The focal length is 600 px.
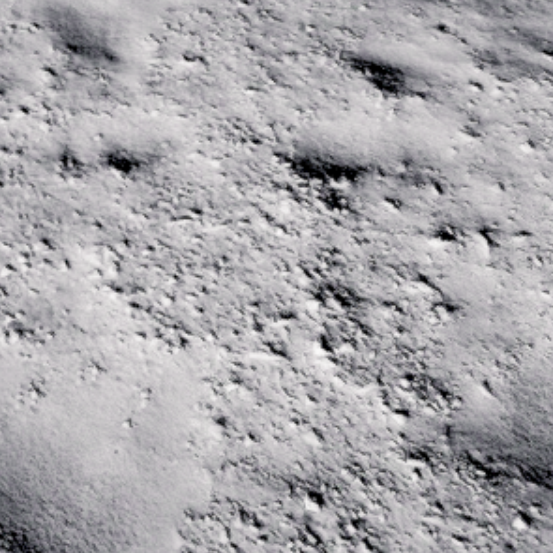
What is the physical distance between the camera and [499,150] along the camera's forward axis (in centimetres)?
451

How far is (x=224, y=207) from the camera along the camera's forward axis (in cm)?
409

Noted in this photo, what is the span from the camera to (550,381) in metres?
3.44

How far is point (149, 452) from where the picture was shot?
9.91 feet

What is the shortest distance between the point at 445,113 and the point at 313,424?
258 centimetres

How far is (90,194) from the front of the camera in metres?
4.12

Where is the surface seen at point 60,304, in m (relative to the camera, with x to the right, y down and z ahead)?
(-1.33, 0.17, 3.56)

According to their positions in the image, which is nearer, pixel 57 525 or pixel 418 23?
pixel 57 525

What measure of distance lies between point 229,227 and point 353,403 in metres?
1.41

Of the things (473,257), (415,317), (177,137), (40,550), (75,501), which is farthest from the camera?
(177,137)

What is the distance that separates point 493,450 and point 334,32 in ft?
11.6

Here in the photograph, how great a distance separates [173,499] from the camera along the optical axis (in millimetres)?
2853

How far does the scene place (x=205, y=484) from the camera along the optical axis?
2.92m

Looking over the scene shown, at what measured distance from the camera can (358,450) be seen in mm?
3111

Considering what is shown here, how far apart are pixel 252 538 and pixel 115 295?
1697 mm

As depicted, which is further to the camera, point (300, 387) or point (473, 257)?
point (473, 257)

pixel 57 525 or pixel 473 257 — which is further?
pixel 473 257

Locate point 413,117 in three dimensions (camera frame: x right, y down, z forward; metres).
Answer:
(0.89, -1.03, 4.68)

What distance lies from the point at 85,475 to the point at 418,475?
1.71 meters

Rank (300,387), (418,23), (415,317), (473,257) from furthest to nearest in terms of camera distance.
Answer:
1. (418,23)
2. (473,257)
3. (415,317)
4. (300,387)

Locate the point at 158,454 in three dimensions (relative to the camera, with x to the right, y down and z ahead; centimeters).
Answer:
(-62, 94, 302)

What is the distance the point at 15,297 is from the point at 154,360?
40.0 inches

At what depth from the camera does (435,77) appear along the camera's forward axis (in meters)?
4.99
